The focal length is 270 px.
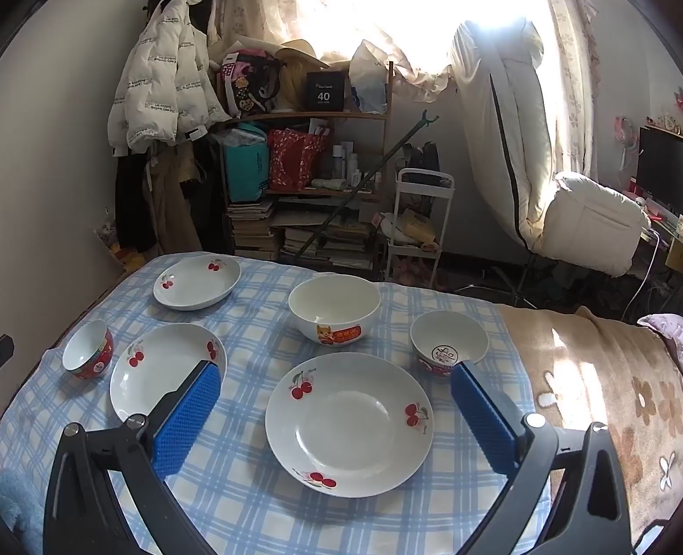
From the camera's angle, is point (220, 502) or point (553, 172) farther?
point (553, 172)

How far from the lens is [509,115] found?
504mm

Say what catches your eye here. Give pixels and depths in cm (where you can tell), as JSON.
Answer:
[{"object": "plate", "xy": [350, 422], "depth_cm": 29.1}, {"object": "brown flowered blanket", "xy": [610, 388]}, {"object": "big bowl", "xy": [334, 309], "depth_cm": 45.1}, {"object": "white cart", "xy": [419, 221], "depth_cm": 95.2}]

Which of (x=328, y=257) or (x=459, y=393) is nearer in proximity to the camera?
(x=459, y=393)

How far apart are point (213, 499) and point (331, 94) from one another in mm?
1142

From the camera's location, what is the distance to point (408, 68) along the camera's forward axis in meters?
0.838

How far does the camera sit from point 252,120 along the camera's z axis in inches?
36.53

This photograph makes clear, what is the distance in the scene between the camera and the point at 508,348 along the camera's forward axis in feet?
1.251

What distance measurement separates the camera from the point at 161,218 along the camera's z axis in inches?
39.25

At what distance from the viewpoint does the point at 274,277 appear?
1.733ft

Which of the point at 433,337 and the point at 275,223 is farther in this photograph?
the point at 275,223

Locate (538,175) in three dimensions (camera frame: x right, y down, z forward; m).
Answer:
(0.522, -0.273, 0.543)

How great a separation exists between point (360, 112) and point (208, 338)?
0.908m

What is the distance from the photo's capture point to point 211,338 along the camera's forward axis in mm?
351

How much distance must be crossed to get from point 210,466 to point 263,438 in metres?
0.075

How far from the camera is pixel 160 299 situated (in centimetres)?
42.4

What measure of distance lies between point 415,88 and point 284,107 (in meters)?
0.547

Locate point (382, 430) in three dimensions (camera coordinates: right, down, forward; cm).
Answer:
(4.8, 17.9, 28.0)
